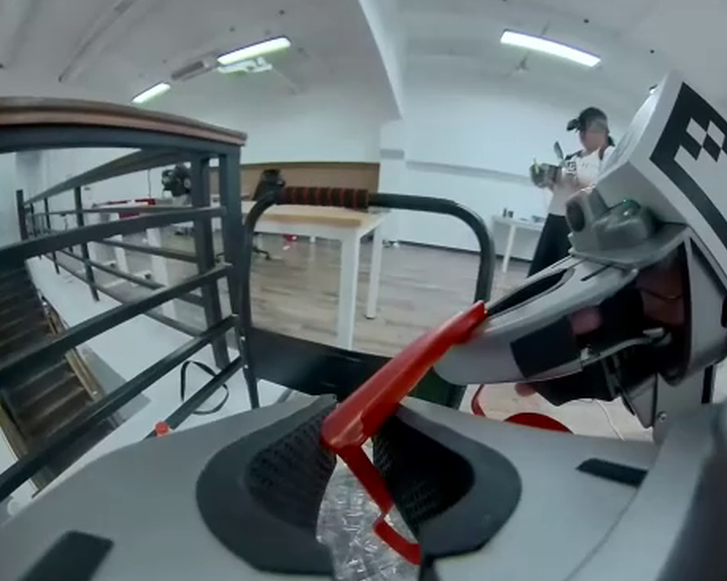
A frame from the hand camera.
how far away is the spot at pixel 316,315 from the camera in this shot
171.0 centimeters
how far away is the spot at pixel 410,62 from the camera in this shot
304.2 centimeters
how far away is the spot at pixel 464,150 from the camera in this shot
350.5 centimeters
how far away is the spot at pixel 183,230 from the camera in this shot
382.1 centimeters
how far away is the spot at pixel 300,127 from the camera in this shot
386.2 centimeters
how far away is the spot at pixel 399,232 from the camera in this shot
433.6 centimeters
